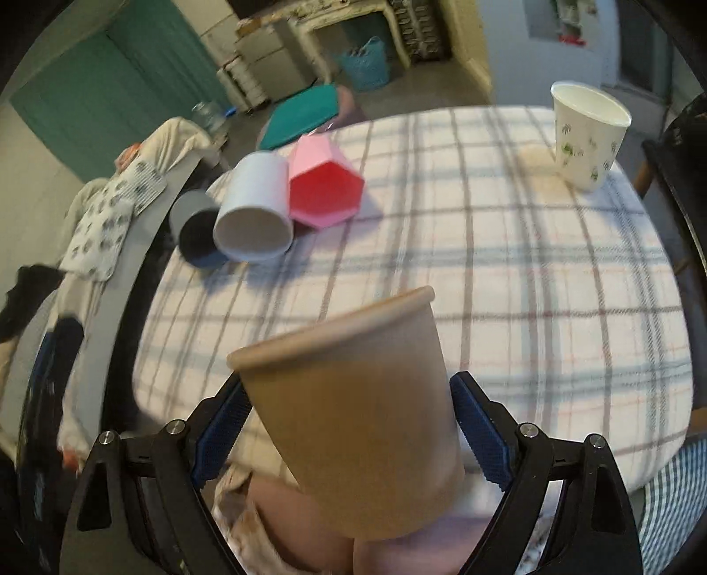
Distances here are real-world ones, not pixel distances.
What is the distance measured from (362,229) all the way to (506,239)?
118 millimetres

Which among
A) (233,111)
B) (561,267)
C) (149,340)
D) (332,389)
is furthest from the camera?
(233,111)

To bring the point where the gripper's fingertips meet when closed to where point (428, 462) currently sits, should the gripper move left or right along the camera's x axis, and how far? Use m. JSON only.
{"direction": "right", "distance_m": 0.025}

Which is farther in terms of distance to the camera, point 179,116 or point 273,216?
point 179,116

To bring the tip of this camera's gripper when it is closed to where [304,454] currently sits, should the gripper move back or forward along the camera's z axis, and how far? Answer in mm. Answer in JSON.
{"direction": "back", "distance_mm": 51}

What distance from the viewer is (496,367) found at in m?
0.141

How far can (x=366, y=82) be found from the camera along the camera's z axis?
1450mm

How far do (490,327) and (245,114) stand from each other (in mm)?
3195

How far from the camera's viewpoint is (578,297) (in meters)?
0.135

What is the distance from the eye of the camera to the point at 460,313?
0.539 ft

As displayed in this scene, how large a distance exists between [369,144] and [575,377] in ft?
0.991

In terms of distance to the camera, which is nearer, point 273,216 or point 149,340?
point 273,216

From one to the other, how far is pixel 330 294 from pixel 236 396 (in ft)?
0.412

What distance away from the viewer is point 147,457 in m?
0.054

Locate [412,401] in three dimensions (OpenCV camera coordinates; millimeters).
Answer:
(18, 32, 78)

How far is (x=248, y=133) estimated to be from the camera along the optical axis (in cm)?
189.7

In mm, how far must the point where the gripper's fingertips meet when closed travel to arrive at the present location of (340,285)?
92

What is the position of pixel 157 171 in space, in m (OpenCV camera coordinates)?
(-1.011, -0.648, 1.023)

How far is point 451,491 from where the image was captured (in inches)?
3.36

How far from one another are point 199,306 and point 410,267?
0.225 m

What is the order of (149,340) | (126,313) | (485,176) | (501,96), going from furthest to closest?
(126,313) > (501,96) > (149,340) > (485,176)

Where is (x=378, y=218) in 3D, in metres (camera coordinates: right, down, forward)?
(0.021, -0.067, 0.225)

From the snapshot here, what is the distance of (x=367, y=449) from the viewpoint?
0.074m

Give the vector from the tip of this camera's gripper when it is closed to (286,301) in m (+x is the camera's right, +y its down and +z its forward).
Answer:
(-0.057, -0.033, 0.092)

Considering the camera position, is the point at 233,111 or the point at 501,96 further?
the point at 233,111

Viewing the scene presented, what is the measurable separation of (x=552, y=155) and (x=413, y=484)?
29.2cm

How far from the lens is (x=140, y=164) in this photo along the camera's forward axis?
36.89 inches
